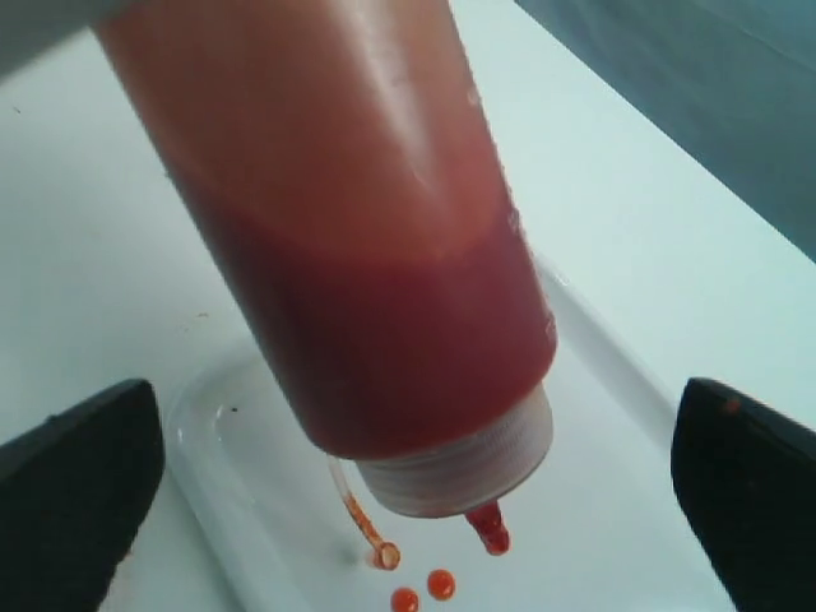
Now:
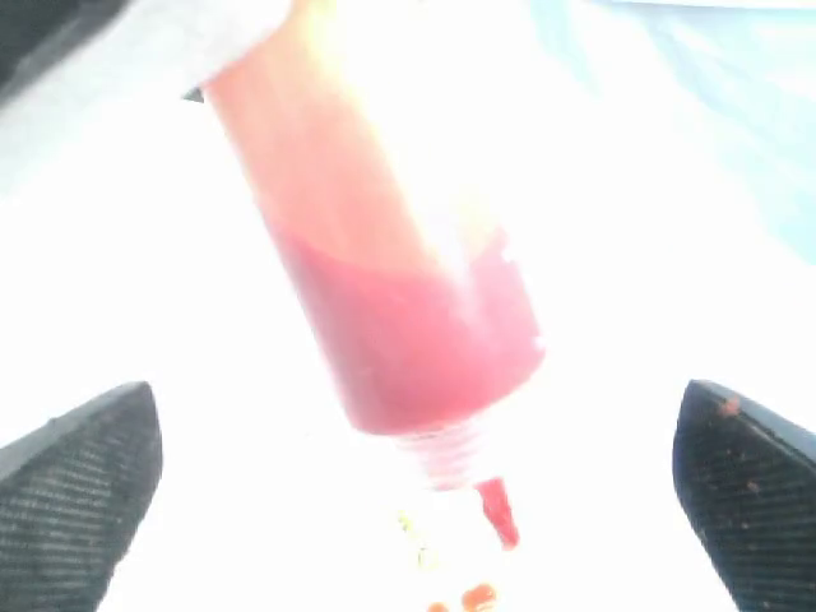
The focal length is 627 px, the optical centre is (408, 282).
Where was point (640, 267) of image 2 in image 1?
[582, 197]
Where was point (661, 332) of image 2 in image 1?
[606, 268]
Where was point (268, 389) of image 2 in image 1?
[181, 356]
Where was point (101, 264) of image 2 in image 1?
out of view
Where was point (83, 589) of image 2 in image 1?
on the gripper
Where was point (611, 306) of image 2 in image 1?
[556, 242]
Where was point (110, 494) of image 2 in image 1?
on the gripper
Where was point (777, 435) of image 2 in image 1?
on the gripper
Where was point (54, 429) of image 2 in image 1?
on the gripper
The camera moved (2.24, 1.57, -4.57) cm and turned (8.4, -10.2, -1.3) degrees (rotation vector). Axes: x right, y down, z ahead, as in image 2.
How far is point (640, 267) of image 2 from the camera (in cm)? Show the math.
In image 1: (582, 197)
Lens distortion: small
With the camera's turn undone = (582, 197) rotated by (-8.4, 10.2, 1.3) degrees = (709, 293)
Shift in x = 709 - 640 = 69 px
Pixels from centre = 709 - 408 = 301 px
Depth = (focal length * move right - pixels from centre * move ahead) / shift = (627 * 2.24 - 301 * (-4.57)) / 69 = (1404.48 - (-1375.57)) / 69 = 2780.05 / 69 = 40.3 cm
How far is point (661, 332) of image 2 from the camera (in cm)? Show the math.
In image 1: (606, 268)
Lens distortion: small
With the camera's turn undone = (606, 268) rotated by (-8.4, 10.2, 1.3) degrees = (739, 369)
Shift in x = 739 - 661 = 78 px
Pixels from centre = 739 - 408 = 331 px
Depth = (focal length * move right - pixels from centre * move ahead) / shift = (627 * 2.24 - 331 * (-4.57)) / 78 = (1404.48 - (-1512.67)) / 78 = 2917.15 / 78 = 37.4 cm
